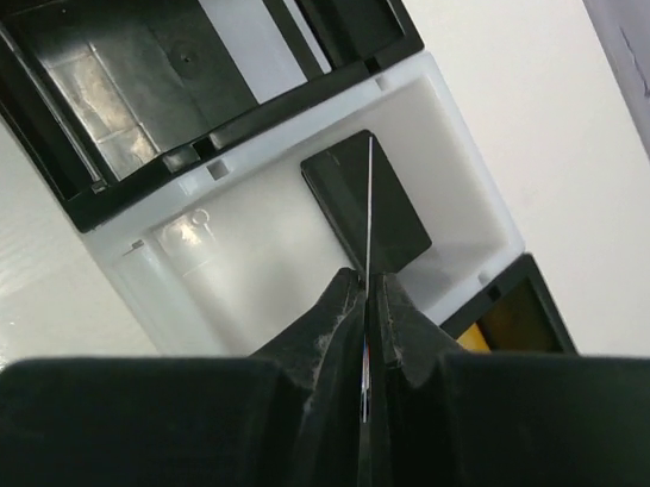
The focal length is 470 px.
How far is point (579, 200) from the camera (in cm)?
39.3
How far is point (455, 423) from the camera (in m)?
0.03
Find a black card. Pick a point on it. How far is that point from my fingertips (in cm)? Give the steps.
Where the fingertips would meet: at (366, 280), depth ~ 14.9 cm
Black card: at (336, 174), depth ~ 28.5 cm
Forward = object depth - fingertip depth = 28.5 - 14.9 = 13.6 cm
Right of the fingertips ~ -2.1 cm
Down from the fingertips ~ -4.7 cm
Straight-line distance = sqrt(forward**2 + right**2 + down**2) = sqrt(13.6**2 + (-2.1)**2 + (-4.7)**2) = 14.5 cm
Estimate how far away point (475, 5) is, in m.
0.35
